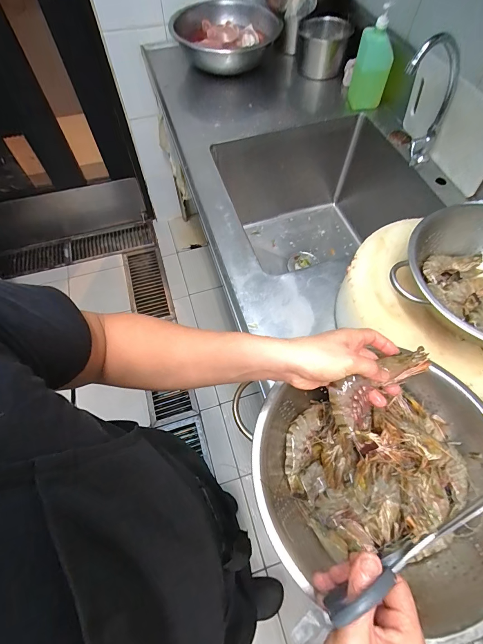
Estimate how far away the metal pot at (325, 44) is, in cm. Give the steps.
Endpoints: (326, 15), (326, 80)
True size ≈ 21.7 cm
Size in pixels = 80 - 15 = 65 px
Focal length ≈ 320 px
Distance = focal length * true size / size in pixels = 320 * 21.7 / 65 = 106.8 cm
